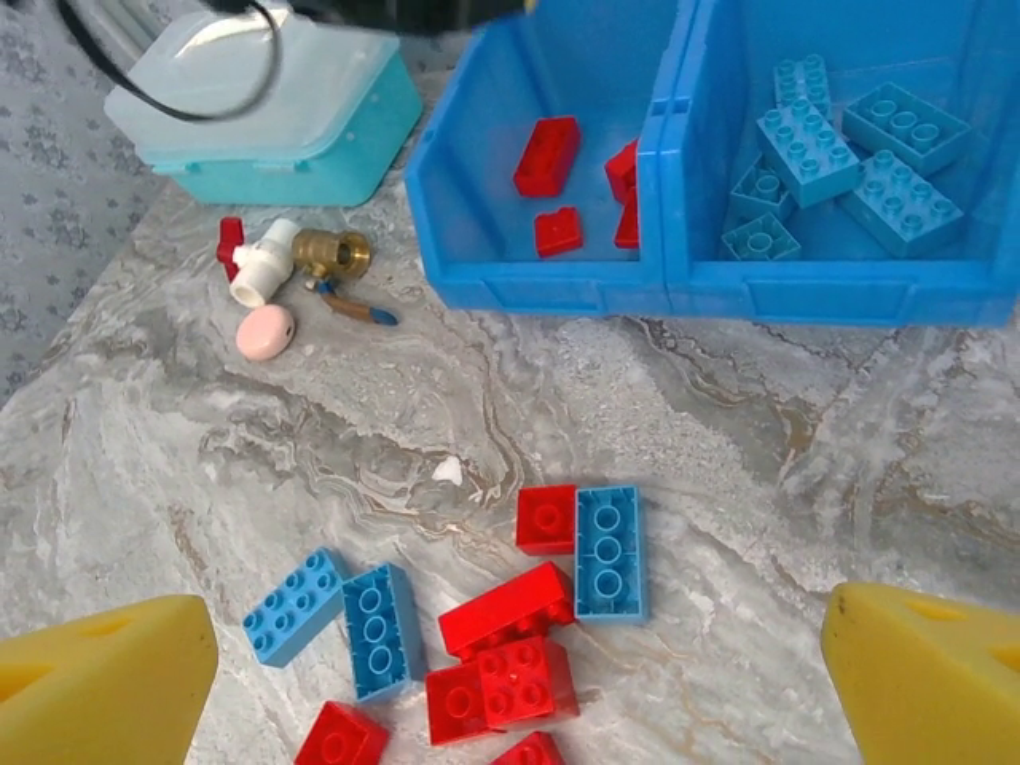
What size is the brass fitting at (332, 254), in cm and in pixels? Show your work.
Real size ≈ 6.2 cm
Opposite edges: (293, 253), (370, 256)
Size in the image = √((370 − 293)² + (256 − 253)²) = 77 px
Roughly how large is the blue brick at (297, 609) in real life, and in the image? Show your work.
Real size ≈ 6.6 cm
Opposite edges: (255, 650), (344, 565)
Size in the image = √((344 − 255)² + (650 − 565)²) = 123 px
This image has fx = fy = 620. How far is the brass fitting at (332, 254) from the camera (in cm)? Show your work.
Depth = focal length × real size ÷ size in the image = 620 × 6.2 ÷ 77 = 49.9 cm
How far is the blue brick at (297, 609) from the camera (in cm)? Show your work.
Depth = focal length × real size ÷ size in the image = 620 × 6.6 ÷ 123 = 33.3 cm
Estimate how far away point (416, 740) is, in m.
0.31
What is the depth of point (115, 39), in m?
0.71
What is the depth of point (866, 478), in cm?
29.5
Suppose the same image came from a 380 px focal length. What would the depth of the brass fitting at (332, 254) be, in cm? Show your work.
Depth = focal length × real size ÷ size in the image = 380 × 6.2 ÷ 77 = 30.6 cm
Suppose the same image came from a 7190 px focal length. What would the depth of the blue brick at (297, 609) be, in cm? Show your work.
Depth = focal length × real size ÷ size in the image = 7190 × 6.6 ÷ 123 = 385.8 cm
